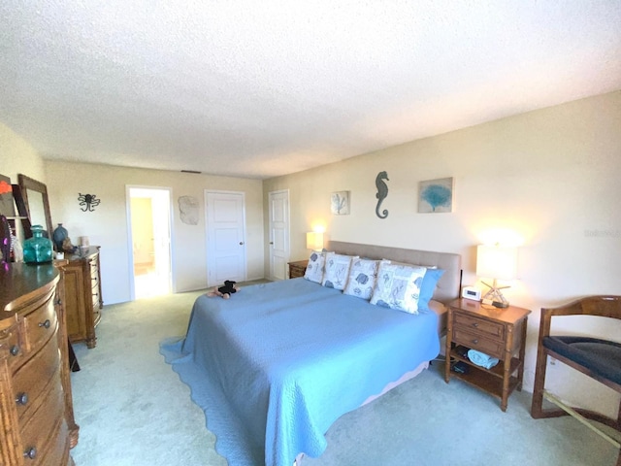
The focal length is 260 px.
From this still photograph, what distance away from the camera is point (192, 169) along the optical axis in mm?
4574

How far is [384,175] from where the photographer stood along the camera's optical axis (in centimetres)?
333

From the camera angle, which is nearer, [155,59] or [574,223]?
[155,59]

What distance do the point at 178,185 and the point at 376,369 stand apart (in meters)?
4.65

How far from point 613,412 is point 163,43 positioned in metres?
3.74

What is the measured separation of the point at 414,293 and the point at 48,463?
2.45 m

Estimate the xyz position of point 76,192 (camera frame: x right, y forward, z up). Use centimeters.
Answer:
(-363, 402, 62)

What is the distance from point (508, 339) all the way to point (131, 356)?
139 inches

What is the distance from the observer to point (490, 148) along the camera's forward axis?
95.0 inches

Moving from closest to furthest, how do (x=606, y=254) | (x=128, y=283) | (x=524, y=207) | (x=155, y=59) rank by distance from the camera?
(x=155, y=59)
(x=606, y=254)
(x=524, y=207)
(x=128, y=283)

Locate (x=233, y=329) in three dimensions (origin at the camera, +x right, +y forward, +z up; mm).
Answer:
(-613, 2064, -768)

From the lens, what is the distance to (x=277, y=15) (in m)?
1.12

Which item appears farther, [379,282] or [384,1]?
[379,282]

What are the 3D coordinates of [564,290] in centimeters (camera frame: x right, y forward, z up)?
(201, 206, -46)

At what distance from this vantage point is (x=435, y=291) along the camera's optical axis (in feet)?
9.07

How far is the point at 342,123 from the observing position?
243 cm

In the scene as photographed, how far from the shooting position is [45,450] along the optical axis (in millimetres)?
1007

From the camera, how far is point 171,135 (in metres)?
2.72

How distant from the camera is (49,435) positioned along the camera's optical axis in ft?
3.44

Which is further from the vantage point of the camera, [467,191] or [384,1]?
[467,191]

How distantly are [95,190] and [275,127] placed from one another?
3.54 metres

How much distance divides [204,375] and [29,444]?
5.30ft

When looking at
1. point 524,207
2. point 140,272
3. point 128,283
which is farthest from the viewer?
point 140,272
